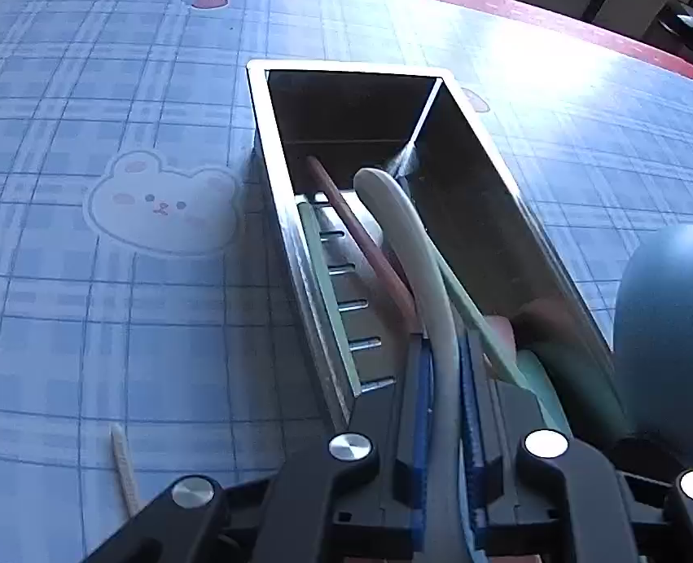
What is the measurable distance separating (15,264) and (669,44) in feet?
4.26

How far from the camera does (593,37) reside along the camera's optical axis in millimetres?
410

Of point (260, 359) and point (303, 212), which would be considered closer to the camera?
point (260, 359)

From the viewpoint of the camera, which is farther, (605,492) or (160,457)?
(160,457)

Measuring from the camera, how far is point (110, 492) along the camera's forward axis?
0.435 feet

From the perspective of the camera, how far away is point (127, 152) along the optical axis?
20.2 cm

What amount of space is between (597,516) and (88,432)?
0.14 metres

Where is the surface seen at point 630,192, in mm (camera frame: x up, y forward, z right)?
(54, 275, 177)

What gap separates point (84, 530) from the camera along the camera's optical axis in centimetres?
12.3

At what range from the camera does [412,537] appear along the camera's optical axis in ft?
0.23

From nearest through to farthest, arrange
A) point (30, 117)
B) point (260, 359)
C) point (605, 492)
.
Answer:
point (605, 492) < point (260, 359) < point (30, 117)

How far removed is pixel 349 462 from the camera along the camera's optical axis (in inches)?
3.14

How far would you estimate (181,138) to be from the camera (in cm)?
21.4

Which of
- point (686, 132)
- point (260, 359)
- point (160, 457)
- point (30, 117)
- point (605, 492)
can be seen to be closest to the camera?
point (605, 492)

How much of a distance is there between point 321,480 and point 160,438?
9.1 cm

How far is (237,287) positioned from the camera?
0.18m

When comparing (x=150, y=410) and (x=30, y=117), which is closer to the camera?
(x=150, y=410)

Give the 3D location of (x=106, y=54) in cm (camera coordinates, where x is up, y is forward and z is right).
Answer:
(11.7, 23.3, -13.8)

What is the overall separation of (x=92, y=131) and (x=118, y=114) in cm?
1.6

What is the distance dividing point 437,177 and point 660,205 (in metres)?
0.17

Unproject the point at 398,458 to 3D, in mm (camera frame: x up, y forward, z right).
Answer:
(-30, 81, 8)

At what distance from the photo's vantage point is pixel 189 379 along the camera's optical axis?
15.9 cm

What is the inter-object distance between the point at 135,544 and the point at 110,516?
8.4 cm
